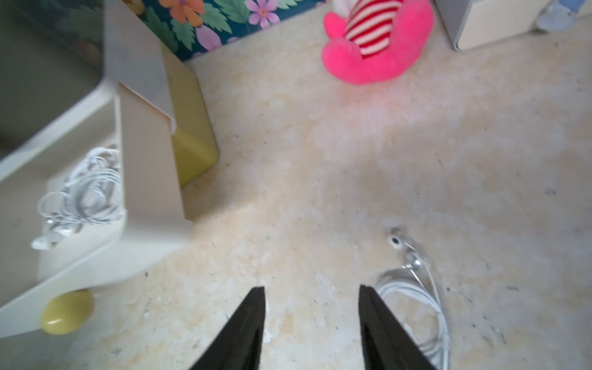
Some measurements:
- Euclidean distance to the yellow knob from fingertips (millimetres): 197
